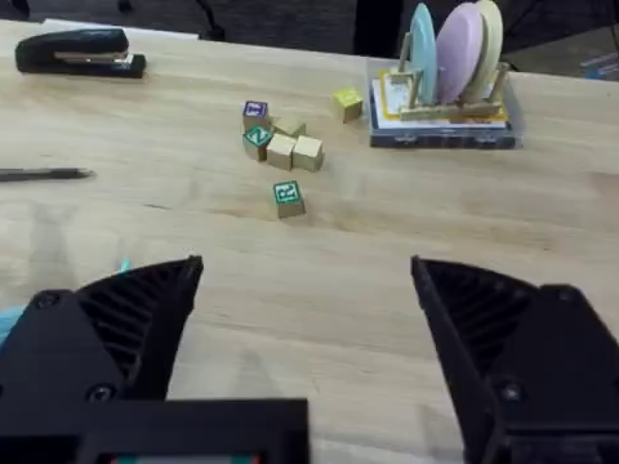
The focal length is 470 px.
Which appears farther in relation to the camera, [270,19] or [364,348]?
[270,19]

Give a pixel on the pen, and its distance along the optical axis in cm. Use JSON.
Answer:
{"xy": [32, 174], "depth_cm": 58.4}

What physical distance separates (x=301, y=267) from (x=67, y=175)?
1.048ft

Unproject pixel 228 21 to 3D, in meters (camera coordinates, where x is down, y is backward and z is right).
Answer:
(-1.024, -2.267, -0.392)

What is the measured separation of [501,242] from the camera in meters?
0.545

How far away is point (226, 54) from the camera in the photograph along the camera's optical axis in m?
0.717

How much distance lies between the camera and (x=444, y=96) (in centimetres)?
56.9

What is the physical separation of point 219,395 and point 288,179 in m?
0.267

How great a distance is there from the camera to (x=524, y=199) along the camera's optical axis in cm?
57.7

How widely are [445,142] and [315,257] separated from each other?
0.235m

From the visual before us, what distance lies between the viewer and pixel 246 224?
55.4cm

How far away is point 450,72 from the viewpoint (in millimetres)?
549

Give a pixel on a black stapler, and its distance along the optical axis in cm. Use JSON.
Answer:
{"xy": [79, 54], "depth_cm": 66.8}

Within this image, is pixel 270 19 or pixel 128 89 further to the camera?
pixel 270 19

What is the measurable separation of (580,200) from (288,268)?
36.5cm

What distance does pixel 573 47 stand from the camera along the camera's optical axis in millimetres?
1868

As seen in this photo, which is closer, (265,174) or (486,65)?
(486,65)

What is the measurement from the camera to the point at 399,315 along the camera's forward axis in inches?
19.59

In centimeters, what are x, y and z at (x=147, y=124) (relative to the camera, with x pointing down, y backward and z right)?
(-14.7, -63.7, -22.1)
